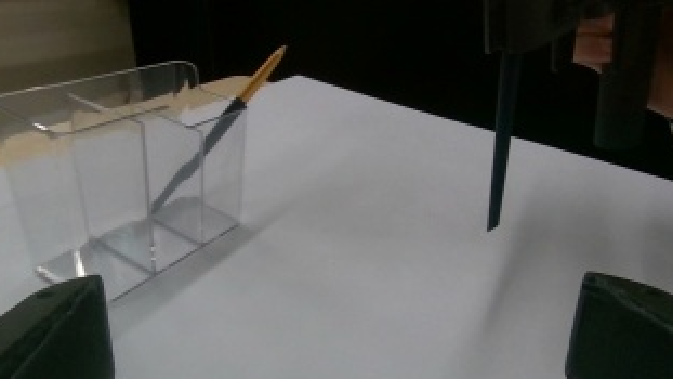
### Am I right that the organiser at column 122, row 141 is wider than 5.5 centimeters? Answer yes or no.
yes

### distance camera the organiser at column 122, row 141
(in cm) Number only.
21.9

